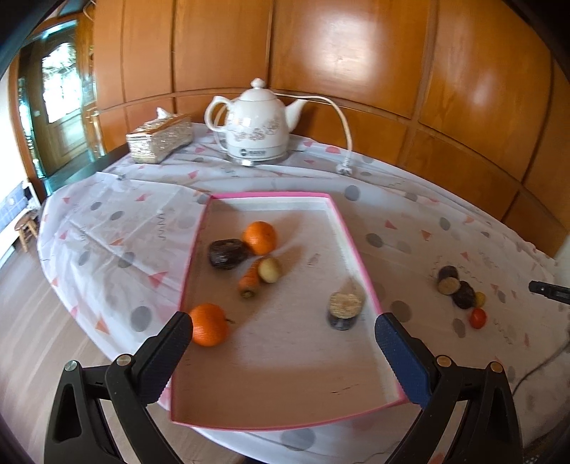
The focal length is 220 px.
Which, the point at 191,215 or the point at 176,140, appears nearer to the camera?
the point at 191,215

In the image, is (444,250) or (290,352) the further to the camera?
(444,250)

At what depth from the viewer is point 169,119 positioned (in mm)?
470

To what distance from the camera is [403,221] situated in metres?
0.361

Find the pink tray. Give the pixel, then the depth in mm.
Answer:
[302,238], 298 mm

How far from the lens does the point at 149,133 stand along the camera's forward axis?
0.417 metres

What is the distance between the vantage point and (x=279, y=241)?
290 millimetres

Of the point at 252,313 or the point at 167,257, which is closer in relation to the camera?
the point at 252,313

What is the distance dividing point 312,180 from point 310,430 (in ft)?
1.226

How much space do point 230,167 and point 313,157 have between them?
0.210 metres

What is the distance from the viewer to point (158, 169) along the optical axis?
442 millimetres

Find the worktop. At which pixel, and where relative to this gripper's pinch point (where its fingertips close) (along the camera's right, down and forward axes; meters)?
(124, 221), offset (-0.276, -0.082, 0.177)

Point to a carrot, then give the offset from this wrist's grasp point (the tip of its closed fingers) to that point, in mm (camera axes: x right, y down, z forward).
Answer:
(249, 278), offset (-35, -4, 91)

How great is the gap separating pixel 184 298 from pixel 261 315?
0.079 m

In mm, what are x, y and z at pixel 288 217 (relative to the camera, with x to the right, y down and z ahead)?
(8, -47, 327)

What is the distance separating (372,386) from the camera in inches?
6.42

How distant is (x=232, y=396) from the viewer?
0.503 ft

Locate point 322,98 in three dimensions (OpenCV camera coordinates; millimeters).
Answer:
(92, -353, 422)

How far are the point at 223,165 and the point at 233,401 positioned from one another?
1.439ft

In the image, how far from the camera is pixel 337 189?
0.382m
